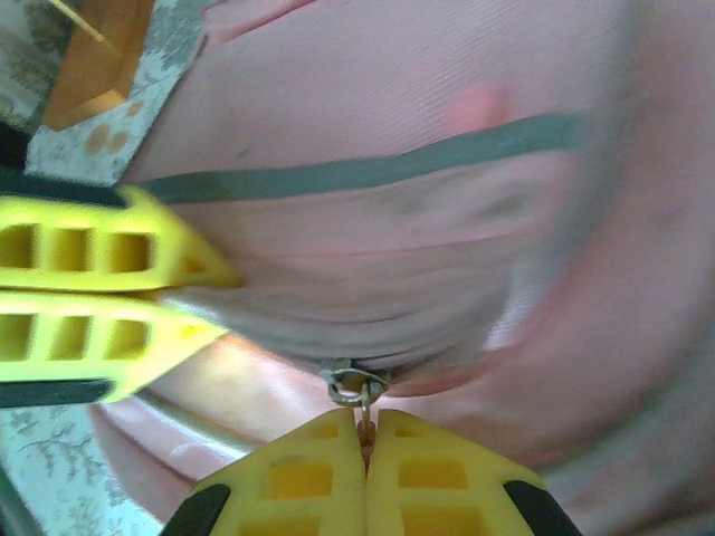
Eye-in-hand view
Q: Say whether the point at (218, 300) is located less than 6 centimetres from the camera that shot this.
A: No.
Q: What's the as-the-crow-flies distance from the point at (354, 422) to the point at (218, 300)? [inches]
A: 2.0
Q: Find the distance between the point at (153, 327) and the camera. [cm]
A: 10.8
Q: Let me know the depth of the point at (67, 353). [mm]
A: 100
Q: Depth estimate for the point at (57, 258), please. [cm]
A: 9.7
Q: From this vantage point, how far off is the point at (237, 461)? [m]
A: 0.071
